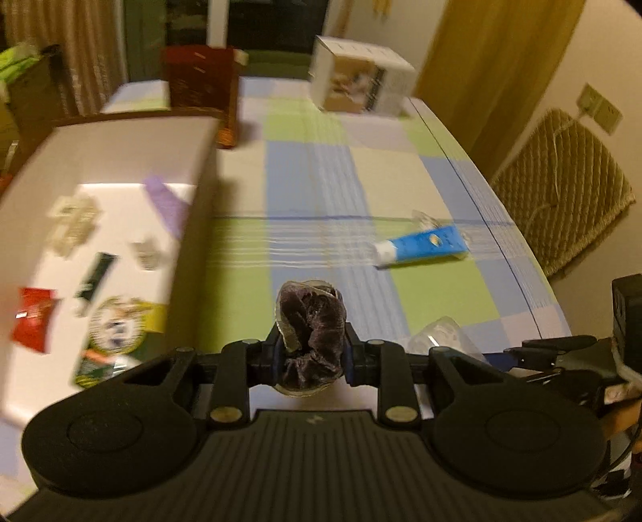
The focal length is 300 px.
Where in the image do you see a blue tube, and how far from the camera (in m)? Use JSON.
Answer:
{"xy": [425, 245], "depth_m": 0.341}

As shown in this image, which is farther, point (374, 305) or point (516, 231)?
point (516, 231)

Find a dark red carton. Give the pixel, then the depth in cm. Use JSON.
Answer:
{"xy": [199, 84], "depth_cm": 32.6}

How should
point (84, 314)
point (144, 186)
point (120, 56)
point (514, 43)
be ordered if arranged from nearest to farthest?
1. point (84, 314)
2. point (144, 186)
3. point (514, 43)
4. point (120, 56)

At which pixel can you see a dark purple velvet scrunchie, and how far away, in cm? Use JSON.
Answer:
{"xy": [313, 329], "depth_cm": 12.5}

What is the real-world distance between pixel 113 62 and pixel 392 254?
1694 mm

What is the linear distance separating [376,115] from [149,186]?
46.6 cm

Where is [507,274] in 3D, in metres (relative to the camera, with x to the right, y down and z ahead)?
(0.287, 0.029, 0.375)

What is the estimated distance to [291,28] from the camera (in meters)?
2.109

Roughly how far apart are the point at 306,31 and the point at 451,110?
2.174 metres

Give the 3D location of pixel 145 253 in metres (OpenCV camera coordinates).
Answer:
(-0.166, -0.002, 0.262)

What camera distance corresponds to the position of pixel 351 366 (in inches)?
3.86

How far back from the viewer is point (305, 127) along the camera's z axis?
1.619ft

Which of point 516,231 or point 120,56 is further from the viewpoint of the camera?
point 120,56

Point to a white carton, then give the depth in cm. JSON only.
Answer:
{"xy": [361, 82], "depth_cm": 49.7}

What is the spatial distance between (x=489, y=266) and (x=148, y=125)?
486 mm

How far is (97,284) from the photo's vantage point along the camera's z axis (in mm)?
252

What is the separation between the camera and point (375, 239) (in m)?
0.366

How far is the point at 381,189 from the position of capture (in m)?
0.428

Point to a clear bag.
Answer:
(425, 219)

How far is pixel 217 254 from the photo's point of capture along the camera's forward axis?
12.23 inches

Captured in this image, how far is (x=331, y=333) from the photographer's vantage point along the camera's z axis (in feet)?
0.410

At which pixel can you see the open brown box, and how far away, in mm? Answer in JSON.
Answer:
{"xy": [133, 161], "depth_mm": 318}
